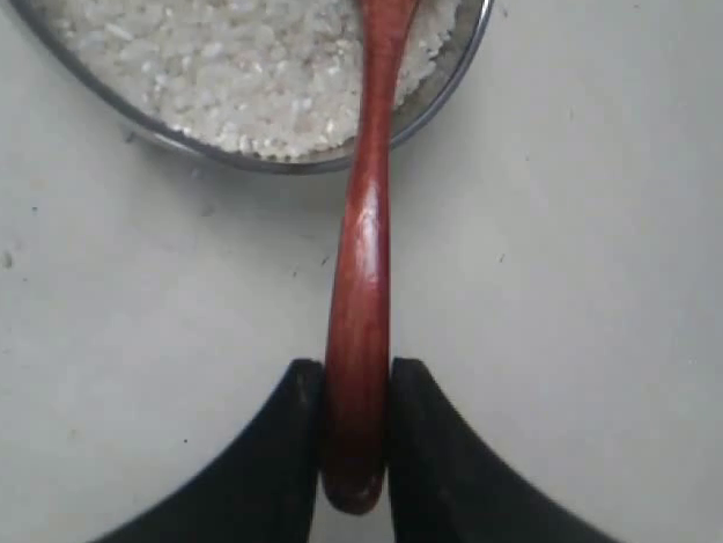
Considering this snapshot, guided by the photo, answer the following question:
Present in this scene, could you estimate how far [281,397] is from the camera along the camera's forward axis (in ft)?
0.32

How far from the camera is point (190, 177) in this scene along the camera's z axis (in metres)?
0.19

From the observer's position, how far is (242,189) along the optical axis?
0.20 metres

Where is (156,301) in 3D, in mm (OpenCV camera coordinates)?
(-69, 10, 194)

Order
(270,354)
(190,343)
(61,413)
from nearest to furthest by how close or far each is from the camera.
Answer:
1. (61,413)
2. (190,343)
3. (270,354)

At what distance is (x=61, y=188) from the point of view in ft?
0.56

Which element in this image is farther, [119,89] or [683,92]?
[683,92]

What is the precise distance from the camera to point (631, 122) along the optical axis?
0.34 meters

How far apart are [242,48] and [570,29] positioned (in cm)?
22.3

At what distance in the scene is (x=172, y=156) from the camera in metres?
0.19

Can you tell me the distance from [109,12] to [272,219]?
0.10 metres

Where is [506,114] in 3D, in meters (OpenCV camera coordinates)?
(0.071, -0.078, 0.279)

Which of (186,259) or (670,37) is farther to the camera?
(670,37)

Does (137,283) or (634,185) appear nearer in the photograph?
(137,283)

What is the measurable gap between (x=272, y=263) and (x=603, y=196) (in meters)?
0.22

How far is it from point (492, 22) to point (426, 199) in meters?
0.09

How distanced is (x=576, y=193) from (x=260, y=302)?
7.91 inches

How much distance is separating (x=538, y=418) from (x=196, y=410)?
21.3 centimetres

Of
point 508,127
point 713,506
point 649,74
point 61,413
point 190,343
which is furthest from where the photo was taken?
point 713,506

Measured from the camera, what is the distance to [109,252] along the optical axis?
0.598 ft

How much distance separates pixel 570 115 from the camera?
0.31 metres

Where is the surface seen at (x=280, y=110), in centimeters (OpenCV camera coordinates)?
(-2.1, -4.2, 14.6)

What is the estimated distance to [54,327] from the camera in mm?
177
